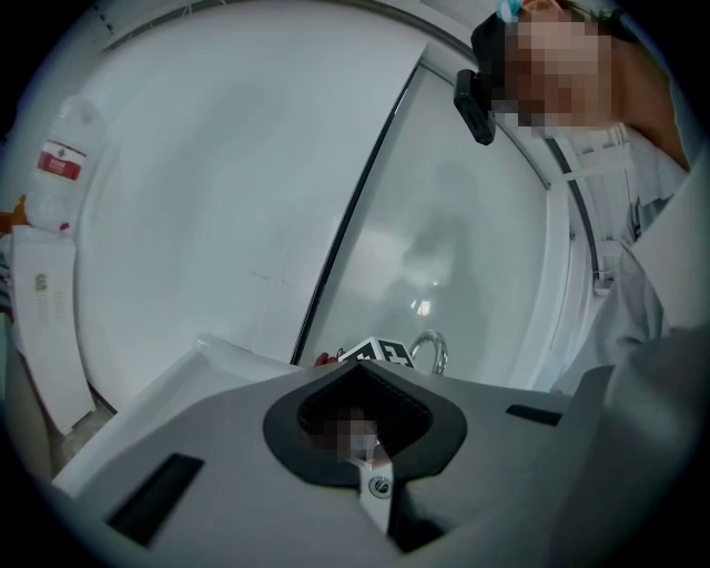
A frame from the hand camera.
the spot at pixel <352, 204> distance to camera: 55 cm
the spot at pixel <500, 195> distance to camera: 73 cm
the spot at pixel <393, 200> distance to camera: 58 cm
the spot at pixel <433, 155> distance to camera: 61 cm
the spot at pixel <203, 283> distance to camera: 31 cm
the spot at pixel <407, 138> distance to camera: 58 cm
